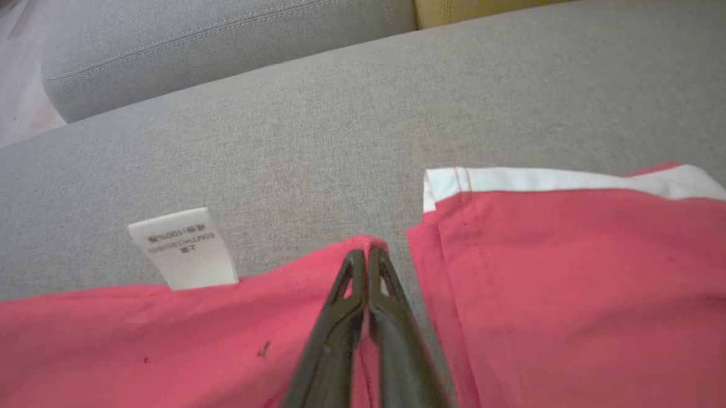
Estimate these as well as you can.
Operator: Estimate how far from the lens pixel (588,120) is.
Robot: 18.9 cm
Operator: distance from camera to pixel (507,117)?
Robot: 20.1 cm
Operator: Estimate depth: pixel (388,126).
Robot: 21.9 cm
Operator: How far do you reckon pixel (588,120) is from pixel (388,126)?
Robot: 12.4 cm
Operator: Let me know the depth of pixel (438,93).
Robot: 22.6 cm
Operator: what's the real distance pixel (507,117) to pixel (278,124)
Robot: 16.7 cm
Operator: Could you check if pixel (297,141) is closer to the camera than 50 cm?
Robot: yes
